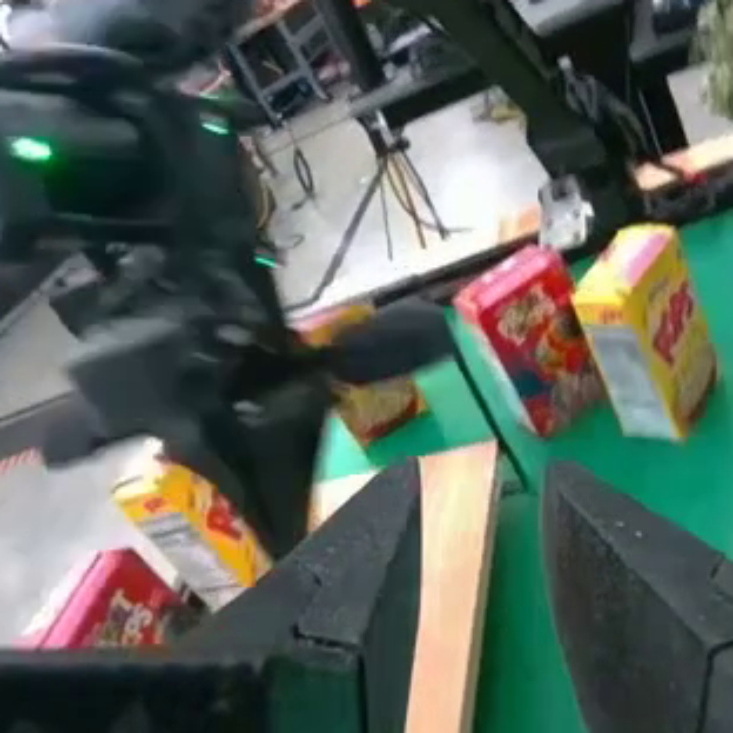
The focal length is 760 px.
Physically, the yellow carton at pixel (644, 325) is about 138 millimeters in length.
